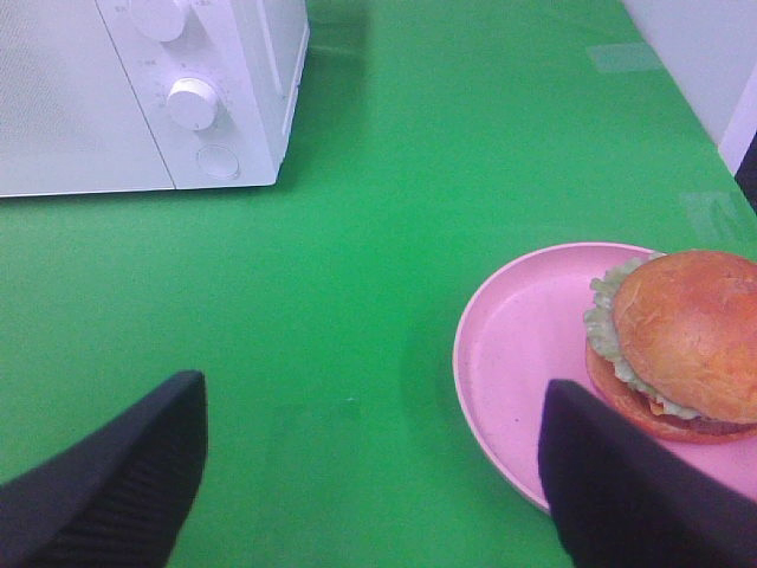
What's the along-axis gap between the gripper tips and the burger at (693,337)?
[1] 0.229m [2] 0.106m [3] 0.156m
[3]
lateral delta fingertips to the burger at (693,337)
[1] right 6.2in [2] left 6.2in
[1]
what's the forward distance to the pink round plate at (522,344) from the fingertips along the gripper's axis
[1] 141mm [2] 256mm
[2]
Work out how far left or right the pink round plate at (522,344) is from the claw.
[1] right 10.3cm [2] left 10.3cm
[1]
